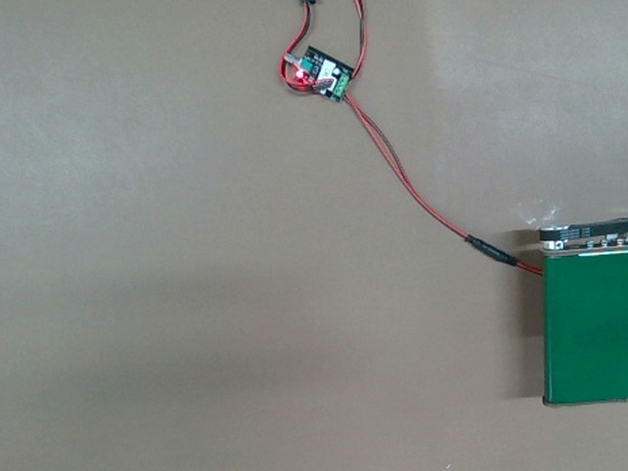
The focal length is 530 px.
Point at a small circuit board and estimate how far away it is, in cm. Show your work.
Position in the image: (324, 69)
Opposite edges: (299, 61), (347, 87)
Apparent size = sqrt((347 - 299)^2 + (87 - 61)^2) = 55 px
Actual size: about 5.1 cm
Depth = focal length * actual size / apparent size = 530 * 5.1 / 55 = 49.1 cm
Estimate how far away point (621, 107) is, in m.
0.53
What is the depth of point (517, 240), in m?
0.55
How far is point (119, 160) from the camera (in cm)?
53.0
